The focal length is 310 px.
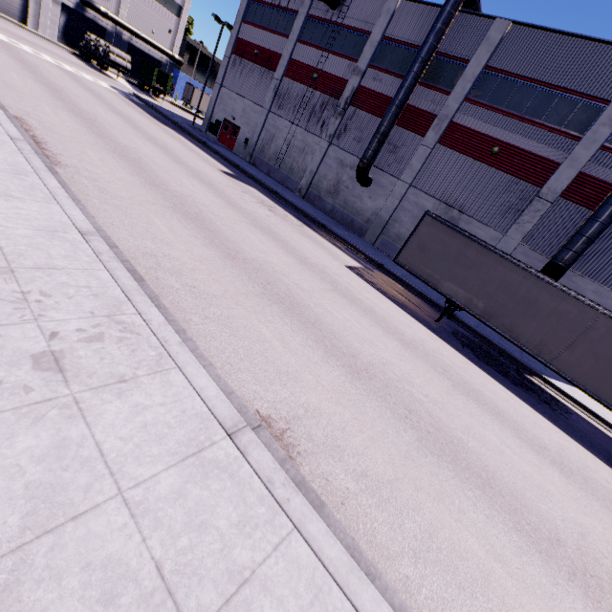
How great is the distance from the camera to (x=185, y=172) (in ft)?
50.2

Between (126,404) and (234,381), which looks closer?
(126,404)

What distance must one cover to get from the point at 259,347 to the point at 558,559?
20.7 feet

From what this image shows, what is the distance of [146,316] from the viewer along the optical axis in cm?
486

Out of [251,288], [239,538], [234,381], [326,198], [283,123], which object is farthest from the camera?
[283,123]

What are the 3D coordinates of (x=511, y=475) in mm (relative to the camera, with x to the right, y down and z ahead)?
(4436, 3670, 6617)

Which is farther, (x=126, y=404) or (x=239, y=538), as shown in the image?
(x=126, y=404)

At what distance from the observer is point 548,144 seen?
1741 cm

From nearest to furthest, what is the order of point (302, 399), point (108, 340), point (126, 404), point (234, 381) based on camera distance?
point (126, 404) → point (108, 340) → point (234, 381) → point (302, 399)

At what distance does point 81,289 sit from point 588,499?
38.3ft

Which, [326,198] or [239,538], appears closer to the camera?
[239,538]

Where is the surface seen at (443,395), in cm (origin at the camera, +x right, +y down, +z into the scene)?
(372, 243, 830)

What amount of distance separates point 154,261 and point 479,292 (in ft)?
41.6

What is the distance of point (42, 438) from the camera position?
2850mm

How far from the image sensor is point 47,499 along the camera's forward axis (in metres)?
2.51

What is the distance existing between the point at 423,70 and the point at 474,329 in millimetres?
16669

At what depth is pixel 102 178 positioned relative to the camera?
31.3 feet

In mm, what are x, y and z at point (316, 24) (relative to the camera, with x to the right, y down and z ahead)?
(834, -23382, 25406)

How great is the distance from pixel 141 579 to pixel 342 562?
1.93m

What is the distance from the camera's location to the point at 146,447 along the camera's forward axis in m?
3.23

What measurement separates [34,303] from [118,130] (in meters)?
16.2

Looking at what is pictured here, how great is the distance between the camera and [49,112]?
1270cm

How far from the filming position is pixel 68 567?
88.9 inches
